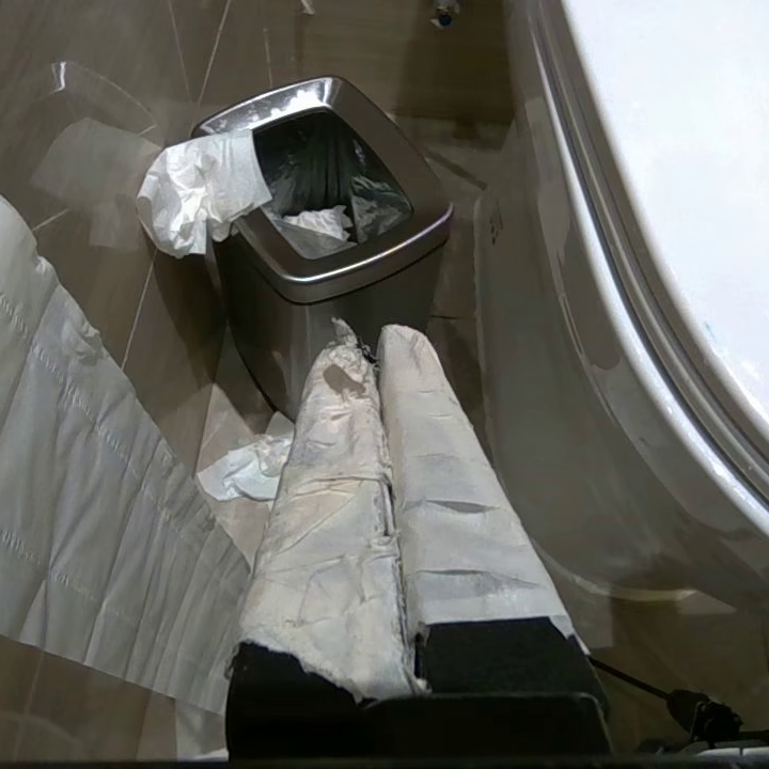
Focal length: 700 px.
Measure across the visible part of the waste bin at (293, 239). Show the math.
Actual span ~ 22.4 cm
Edge pixels: (221, 288), (420, 155)
Span in the image = sqrt((420 - 221)**2 + (288 - 155)**2) = 239 px
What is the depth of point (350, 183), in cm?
70.9
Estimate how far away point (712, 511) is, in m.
0.352
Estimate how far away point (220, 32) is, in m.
0.774
